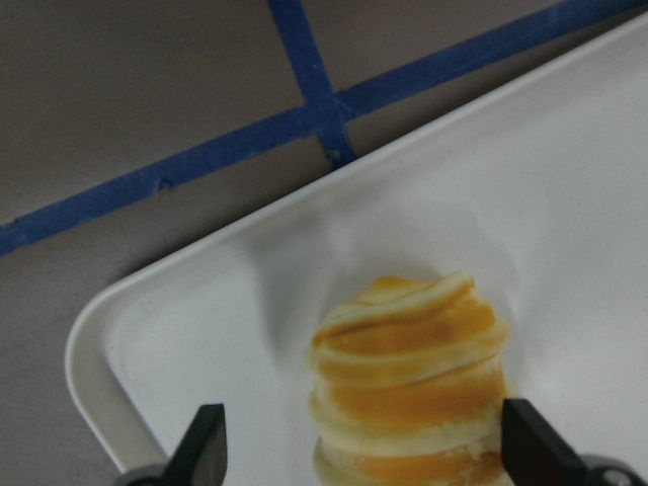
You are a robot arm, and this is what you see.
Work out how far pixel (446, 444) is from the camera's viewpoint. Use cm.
13.3
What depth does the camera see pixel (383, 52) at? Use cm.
15.3
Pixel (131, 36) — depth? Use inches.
5.9
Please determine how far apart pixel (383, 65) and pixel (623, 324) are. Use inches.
5.0
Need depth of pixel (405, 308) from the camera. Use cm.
13.6
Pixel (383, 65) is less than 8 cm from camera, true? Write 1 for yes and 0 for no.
0
